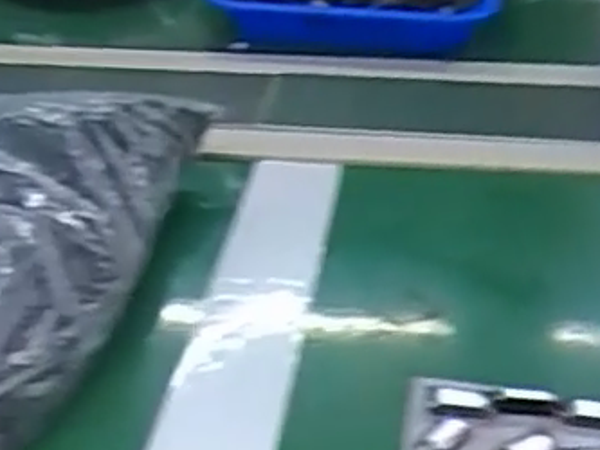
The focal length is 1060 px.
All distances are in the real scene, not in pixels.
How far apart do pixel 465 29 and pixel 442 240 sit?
0.24 metres

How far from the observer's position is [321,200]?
0.73m

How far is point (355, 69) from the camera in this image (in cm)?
87.1

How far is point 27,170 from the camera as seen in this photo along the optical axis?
0.61 metres

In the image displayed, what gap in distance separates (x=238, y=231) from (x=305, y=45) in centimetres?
26.8

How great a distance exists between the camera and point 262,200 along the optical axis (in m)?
0.73

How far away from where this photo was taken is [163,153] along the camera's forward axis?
0.68 meters

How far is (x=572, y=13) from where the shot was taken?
108.2 centimetres

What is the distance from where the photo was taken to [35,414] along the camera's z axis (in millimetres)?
528

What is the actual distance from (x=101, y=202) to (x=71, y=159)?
0.04m

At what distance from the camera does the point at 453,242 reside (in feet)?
2.37

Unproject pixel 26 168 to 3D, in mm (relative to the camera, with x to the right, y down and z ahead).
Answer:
(-154, -34, 614)

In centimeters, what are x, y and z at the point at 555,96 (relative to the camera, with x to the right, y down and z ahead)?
(20.5, -10.3, 82.9)

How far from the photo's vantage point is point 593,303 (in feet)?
2.38

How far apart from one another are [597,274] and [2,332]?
1.290ft

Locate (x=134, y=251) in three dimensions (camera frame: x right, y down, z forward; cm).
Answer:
(-9.2, 1.3, 60.8)
